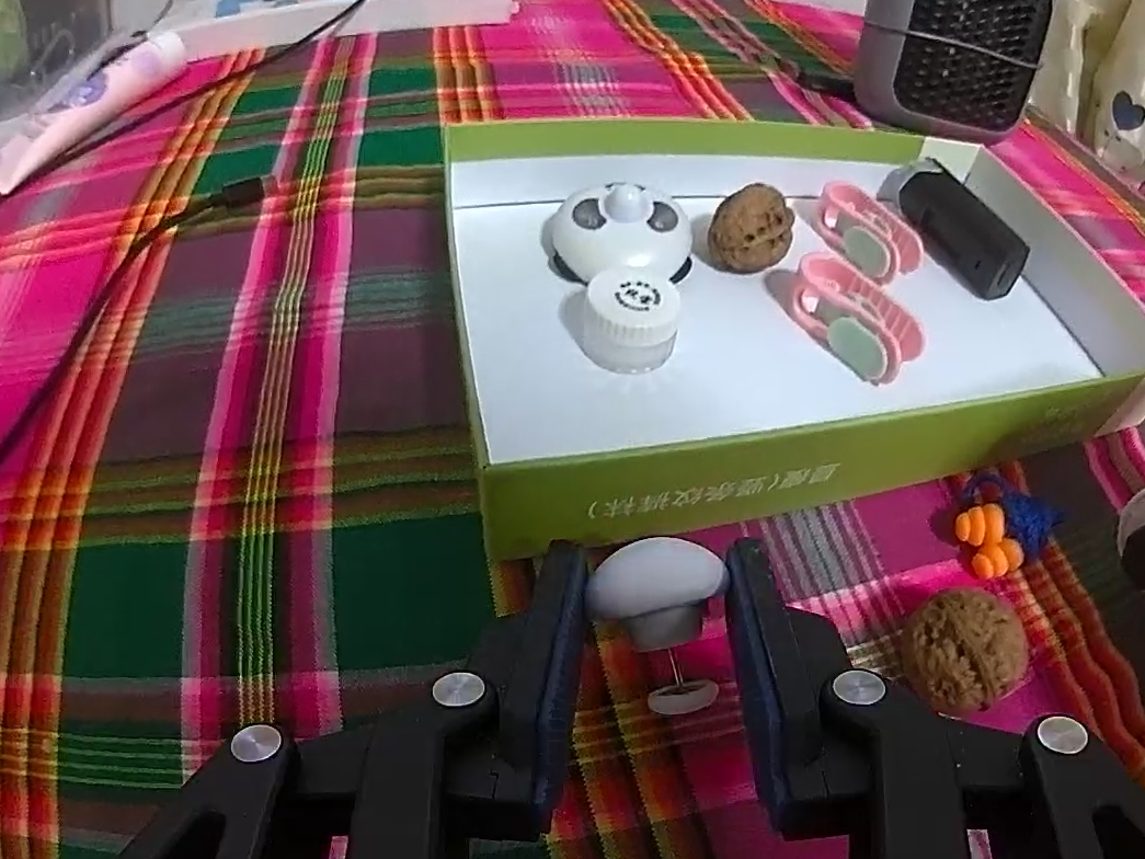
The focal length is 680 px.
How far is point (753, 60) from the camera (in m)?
0.402
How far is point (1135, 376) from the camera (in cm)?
17.7
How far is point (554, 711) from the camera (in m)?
0.077
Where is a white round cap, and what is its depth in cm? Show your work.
Location: (627, 308)
Edge pixels: (629, 372), (632, 269)
Apparent span = √((632 − 629)² + (372 − 269)²) = 103 px
Real span ≈ 2.9 cm
Depth = focal length × real span ÷ apparent span = 680 × 2.9 ÷ 103 = 19.1 cm
